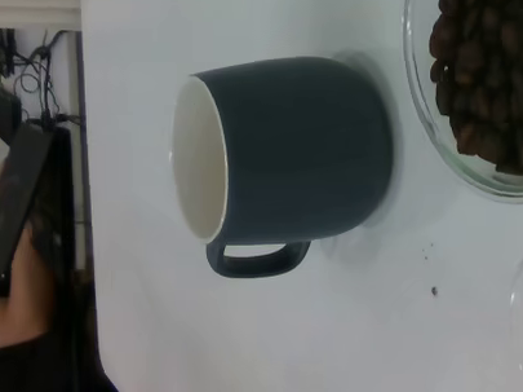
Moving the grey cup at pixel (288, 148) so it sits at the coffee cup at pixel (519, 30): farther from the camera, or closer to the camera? closer
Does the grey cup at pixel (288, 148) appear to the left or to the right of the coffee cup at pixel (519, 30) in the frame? left
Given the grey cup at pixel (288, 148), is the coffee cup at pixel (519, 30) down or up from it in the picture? up
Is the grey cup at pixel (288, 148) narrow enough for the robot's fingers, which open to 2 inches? no
